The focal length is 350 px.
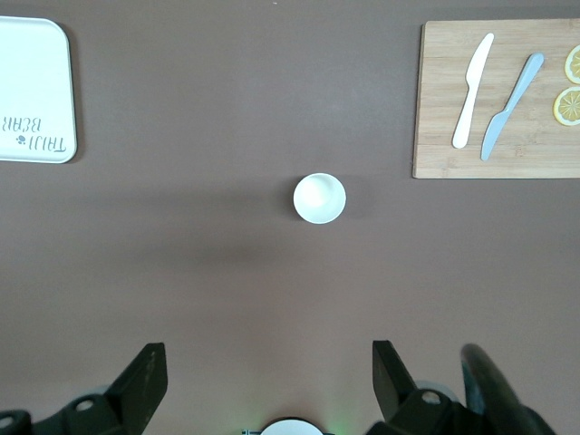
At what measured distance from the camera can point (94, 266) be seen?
2.072 feet

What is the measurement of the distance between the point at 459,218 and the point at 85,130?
0.65 metres

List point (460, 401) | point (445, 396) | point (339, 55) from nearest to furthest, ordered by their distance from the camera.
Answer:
point (445, 396), point (339, 55), point (460, 401)

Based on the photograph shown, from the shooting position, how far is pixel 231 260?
62.6 cm

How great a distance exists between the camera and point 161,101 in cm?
56.9

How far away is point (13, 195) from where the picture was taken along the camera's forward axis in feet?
1.99

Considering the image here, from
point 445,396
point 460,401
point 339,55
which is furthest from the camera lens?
point 460,401

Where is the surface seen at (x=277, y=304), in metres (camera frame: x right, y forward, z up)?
(-0.026, 0.644, -0.158)

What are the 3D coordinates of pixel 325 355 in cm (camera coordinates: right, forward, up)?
(6.5, 66.6, -26.0)

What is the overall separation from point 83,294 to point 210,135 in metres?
0.38

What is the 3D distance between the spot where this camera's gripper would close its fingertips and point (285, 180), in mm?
449

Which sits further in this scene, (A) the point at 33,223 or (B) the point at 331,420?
(B) the point at 331,420

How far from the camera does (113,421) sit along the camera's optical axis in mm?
95

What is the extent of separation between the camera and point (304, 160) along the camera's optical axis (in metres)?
0.59

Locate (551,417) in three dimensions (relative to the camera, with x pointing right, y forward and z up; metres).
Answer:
(0.514, 0.690, -0.393)

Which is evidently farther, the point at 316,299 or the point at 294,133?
the point at 316,299

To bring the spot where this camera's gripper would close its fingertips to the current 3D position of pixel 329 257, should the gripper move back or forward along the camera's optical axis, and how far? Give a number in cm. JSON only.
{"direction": "forward", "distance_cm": 46.0}

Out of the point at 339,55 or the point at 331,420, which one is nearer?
the point at 339,55

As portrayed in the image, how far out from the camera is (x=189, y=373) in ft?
2.22

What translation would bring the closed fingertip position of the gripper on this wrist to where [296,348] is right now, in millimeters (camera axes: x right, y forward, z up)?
(20, 499, -186)

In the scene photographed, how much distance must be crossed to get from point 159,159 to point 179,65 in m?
0.15

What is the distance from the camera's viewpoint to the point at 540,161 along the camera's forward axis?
572mm

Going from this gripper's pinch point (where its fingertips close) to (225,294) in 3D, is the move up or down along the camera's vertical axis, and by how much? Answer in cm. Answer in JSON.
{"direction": "down", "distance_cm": 7.9}

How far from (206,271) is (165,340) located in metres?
0.16

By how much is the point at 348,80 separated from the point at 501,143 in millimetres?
269

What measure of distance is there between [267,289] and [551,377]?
1.882 ft

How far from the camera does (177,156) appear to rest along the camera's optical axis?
0.59 m
